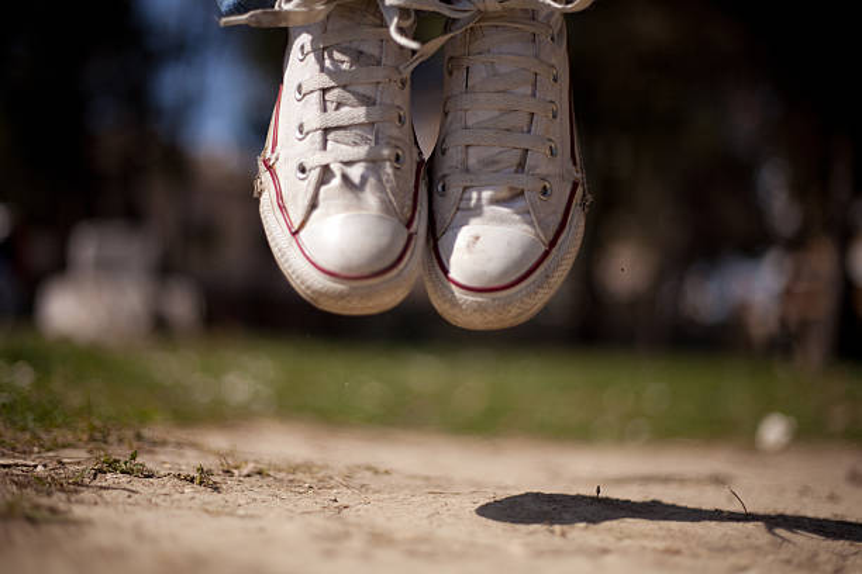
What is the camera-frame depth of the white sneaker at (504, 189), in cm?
105.1
